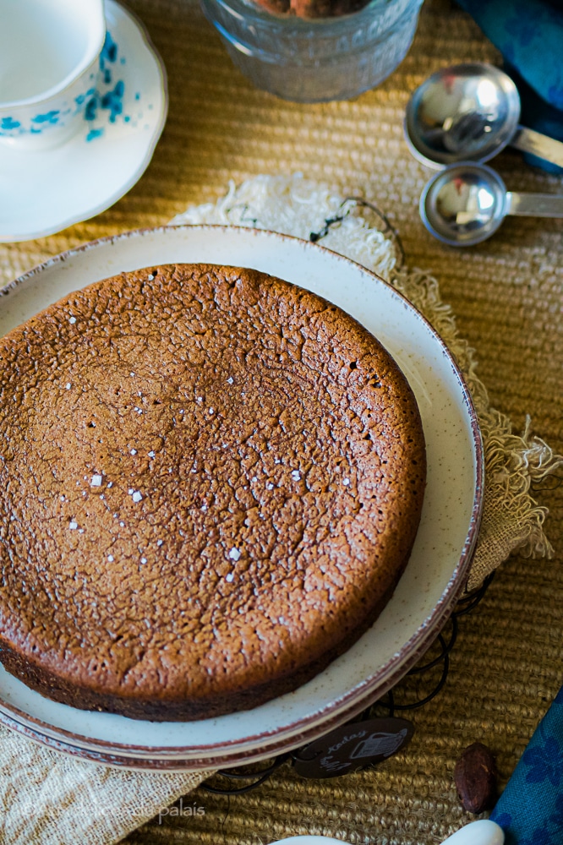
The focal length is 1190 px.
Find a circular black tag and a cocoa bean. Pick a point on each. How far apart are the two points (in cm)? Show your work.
Circular black tag: pixel (352, 747), depth ≈ 44.2 cm
Cocoa bean: pixel (476, 778), depth ≈ 46.2 cm
Gap across the image ≈ 5.2 cm
Depth gap = 46.2 - 44.2 = 2.0 cm
Straight-line distance = √(gap across the image² + depth gap²) = √(5.2² + 2.0²) = 5.6 cm
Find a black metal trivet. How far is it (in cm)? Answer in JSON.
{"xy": [360, 720], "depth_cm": 46.9}
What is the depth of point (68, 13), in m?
0.54
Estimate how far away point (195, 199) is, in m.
0.57
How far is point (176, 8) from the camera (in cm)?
59.6
